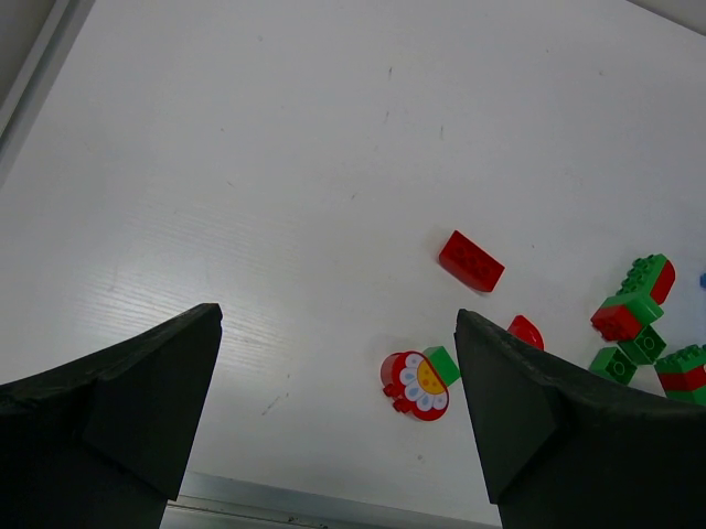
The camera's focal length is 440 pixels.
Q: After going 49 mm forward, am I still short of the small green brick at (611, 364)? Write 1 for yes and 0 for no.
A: 1
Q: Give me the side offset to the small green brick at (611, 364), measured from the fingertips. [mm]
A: right: 269
